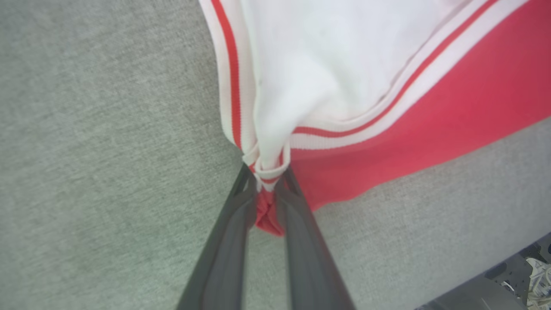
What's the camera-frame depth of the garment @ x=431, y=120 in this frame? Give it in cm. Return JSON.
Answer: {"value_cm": 10.4}
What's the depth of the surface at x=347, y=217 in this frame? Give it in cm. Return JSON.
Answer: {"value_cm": 11.5}
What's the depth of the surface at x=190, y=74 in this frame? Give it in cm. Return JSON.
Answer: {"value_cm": 9.2}
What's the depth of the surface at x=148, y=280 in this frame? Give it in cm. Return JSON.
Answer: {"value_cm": 10.3}
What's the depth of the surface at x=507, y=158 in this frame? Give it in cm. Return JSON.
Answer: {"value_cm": 12.6}
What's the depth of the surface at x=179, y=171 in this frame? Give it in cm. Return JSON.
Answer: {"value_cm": 9.7}
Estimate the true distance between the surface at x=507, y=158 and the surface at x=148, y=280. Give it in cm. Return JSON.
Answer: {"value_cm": 22.2}
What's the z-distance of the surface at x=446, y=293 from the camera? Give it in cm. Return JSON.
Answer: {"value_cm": 13.1}
